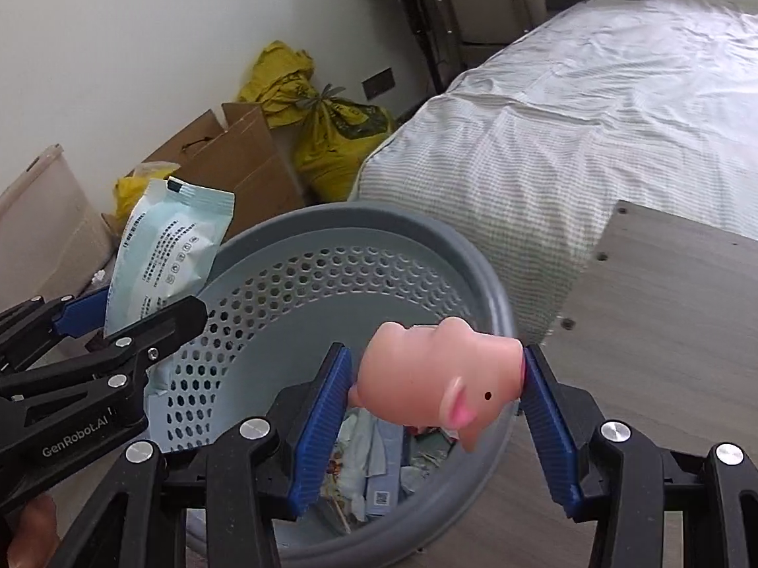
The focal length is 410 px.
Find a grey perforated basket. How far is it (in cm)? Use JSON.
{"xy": [308, 281], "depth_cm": 34.6}
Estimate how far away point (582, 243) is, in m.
0.395
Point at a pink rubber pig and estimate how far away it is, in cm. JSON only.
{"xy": [451, 375], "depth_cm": 10.0}
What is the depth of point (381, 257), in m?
0.323
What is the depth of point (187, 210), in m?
0.160
